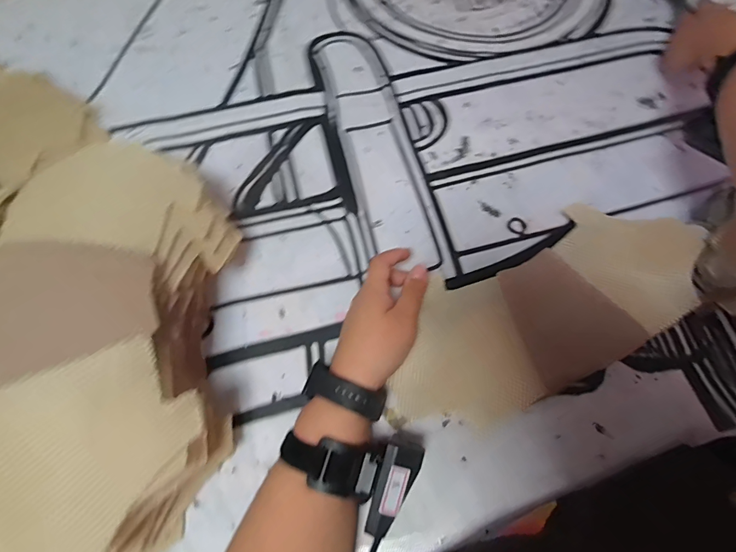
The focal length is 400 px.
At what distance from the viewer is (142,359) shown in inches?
10.73

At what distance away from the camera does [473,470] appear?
0.343 m

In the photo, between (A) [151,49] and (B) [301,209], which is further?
(A) [151,49]

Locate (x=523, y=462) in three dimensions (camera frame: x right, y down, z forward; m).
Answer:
(0.135, 0.162, 0.344)

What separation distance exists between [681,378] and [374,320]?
29.9 cm

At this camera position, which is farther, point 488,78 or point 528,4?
point 528,4

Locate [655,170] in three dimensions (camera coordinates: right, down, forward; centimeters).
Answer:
(33.2, -12.2, 45.7)

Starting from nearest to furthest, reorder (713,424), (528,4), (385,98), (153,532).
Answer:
(153,532) < (713,424) < (385,98) < (528,4)

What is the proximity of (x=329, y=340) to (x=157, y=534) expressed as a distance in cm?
20.5

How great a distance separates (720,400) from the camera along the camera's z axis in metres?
0.365

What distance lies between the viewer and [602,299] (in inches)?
15.12

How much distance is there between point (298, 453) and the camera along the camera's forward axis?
292 mm

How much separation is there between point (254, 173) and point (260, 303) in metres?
0.160

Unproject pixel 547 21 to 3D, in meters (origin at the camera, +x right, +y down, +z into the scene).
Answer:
(0.255, -0.361, 0.560)

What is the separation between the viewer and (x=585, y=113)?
1.630ft

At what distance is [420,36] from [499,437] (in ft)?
1.675

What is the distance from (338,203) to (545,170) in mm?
243

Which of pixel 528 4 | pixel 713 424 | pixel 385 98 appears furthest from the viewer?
pixel 528 4

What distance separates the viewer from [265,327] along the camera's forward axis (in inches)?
15.22

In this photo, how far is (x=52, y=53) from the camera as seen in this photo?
0.545 metres

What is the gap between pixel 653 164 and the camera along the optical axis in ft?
1.509

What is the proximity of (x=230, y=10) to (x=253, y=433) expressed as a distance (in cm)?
57.6

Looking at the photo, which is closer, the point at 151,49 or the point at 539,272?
the point at 539,272
